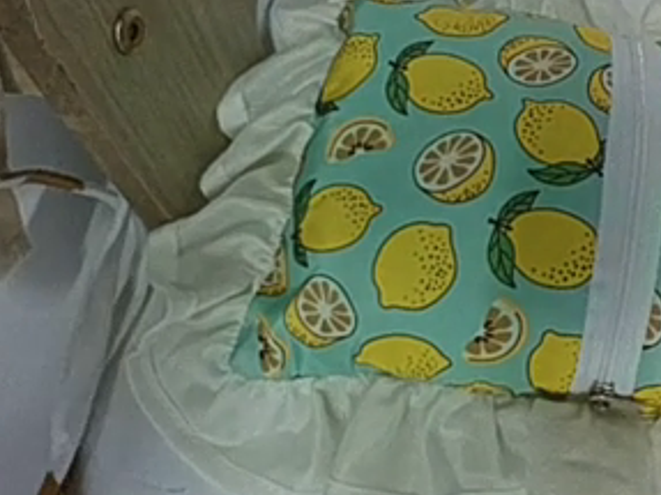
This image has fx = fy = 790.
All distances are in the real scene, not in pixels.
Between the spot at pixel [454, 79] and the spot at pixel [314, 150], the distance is 4.4 centimetres.
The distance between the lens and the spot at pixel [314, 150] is 22.4 centimetres.
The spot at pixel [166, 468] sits 24.2 centimetres from the camera.
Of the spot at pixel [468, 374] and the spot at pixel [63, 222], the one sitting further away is the spot at pixel [63, 222].
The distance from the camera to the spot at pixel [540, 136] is 19.6 centimetres.
